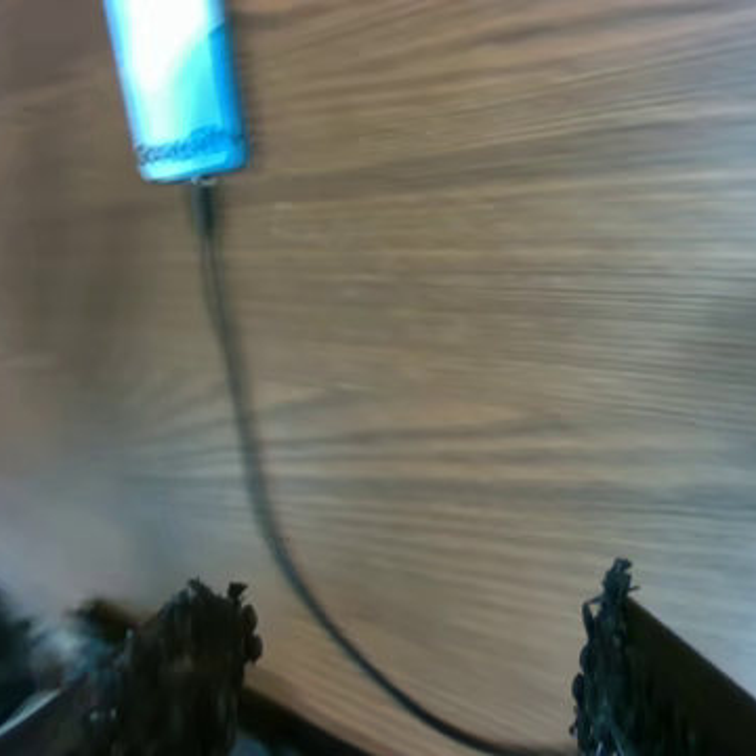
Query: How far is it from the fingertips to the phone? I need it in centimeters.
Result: About 29.4 cm from the phone.
